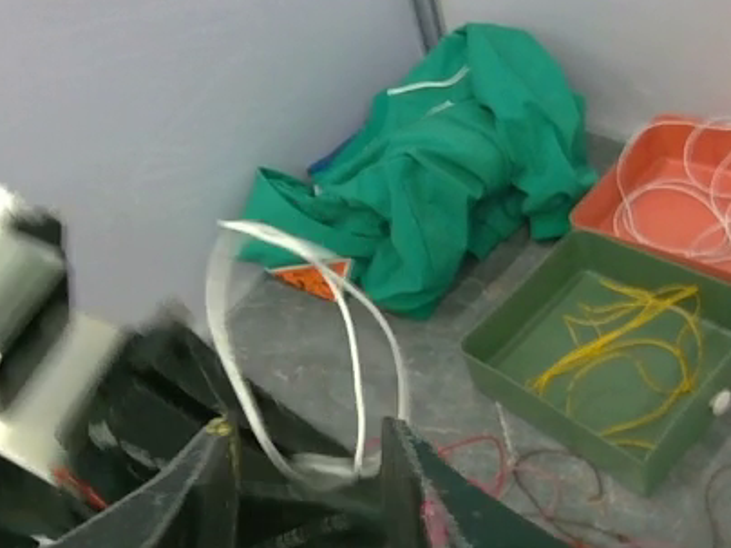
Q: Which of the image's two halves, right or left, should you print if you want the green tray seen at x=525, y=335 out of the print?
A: Left.
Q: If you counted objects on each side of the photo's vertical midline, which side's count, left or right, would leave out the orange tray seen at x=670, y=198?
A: Left.
